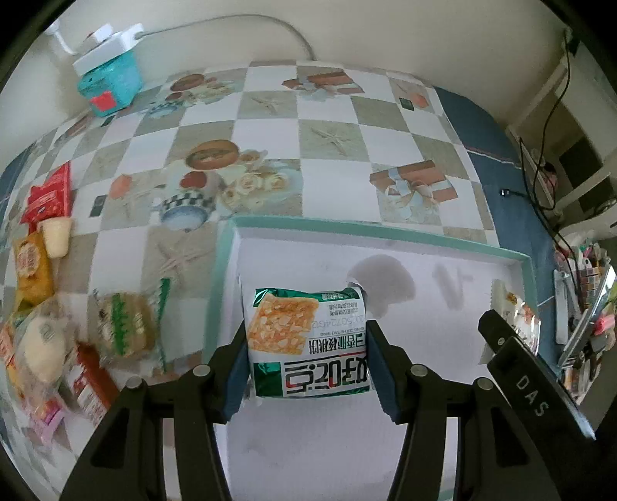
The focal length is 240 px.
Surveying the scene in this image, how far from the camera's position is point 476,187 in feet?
0.71

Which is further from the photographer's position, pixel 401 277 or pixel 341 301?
pixel 401 277

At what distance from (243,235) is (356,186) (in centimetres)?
10.4

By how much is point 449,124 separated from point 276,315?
1.120ft

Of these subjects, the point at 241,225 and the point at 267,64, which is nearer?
the point at 241,225

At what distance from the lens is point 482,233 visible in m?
0.20

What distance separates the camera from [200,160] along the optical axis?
18.7cm

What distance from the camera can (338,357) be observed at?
9.8 centimetres

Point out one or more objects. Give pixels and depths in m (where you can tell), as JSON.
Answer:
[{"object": "green-and-white snack packet", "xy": [307, 343], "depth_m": 0.098}, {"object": "checkered cloth", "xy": [270, 127], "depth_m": 0.205}, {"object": "white charger", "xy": [108, 50]}, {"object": "white packet", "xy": [517, 316]}]

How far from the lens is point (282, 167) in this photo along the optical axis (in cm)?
19.2

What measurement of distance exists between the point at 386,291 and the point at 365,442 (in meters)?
0.12

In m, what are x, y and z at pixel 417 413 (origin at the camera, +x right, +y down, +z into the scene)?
(0.033, 0.044, 0.054)

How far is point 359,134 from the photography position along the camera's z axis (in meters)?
0.21

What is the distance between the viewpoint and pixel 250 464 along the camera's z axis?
123 mm

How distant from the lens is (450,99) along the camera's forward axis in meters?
0.28

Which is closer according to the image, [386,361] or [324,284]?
[386,361]

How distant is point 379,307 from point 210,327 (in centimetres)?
11.9

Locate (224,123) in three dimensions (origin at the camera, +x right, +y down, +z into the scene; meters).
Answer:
(-0.086, -0.147, 0.203)
